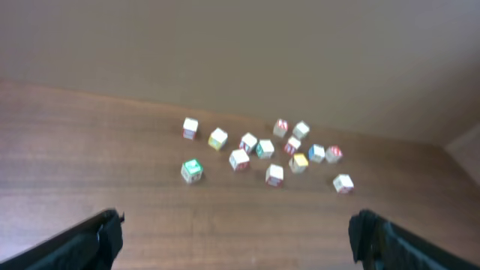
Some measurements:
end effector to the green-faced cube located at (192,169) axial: 32 cm
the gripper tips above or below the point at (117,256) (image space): Above
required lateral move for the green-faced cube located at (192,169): Left
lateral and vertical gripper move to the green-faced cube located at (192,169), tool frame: 9 cm left / 19 cm down
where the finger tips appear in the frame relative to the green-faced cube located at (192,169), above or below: Below
